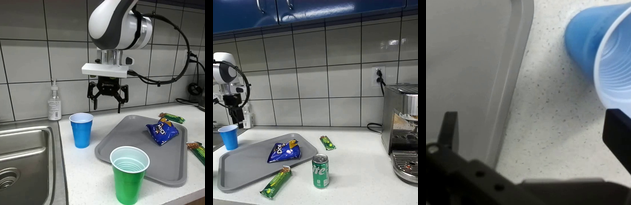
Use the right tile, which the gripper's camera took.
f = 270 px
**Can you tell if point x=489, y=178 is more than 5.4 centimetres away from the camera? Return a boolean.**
true

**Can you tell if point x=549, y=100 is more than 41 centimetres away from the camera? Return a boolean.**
false

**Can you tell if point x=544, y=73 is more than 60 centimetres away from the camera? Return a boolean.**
false

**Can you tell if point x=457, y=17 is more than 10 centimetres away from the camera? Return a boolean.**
true

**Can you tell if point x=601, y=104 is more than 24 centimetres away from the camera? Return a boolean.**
true

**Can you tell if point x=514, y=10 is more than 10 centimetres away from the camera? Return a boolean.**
true

